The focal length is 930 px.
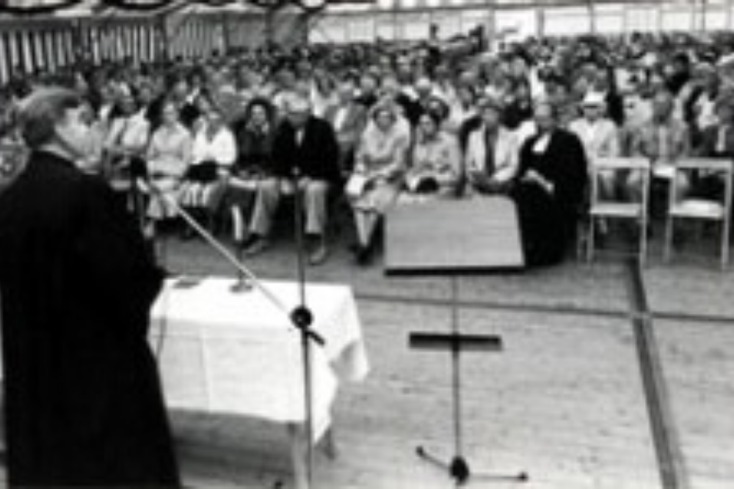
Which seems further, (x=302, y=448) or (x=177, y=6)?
(x=177, y=6)

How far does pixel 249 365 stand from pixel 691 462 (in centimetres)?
205

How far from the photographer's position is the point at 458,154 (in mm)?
7863

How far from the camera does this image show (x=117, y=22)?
64.7 ft

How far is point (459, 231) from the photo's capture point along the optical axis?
156 inches

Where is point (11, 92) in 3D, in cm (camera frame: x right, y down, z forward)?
(-468, -200, 1223)

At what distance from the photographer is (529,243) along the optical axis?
7.38m

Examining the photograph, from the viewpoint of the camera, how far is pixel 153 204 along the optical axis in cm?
815

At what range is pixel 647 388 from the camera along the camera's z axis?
197 inches

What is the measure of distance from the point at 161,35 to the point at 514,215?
19559mm

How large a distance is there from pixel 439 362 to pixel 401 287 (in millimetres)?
1610

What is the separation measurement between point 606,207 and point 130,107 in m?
5.01

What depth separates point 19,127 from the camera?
9.66 feet

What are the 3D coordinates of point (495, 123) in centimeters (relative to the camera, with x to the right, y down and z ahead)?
(108, -102, 780)

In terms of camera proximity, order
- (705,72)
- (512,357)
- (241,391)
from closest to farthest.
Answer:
(241,391) → (512,357) → (705,72)

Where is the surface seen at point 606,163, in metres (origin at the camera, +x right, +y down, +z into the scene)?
(1.87, -0.63, 7.27)

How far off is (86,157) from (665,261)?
17.3ft

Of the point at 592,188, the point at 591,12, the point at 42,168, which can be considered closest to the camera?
the point at 42,168

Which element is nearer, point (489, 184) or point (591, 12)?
point (489, 184)

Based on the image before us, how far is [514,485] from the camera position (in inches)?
159

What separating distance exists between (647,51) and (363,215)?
14297 millimetres

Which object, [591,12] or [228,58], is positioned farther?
[591,12]

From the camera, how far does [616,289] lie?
22.2 ft
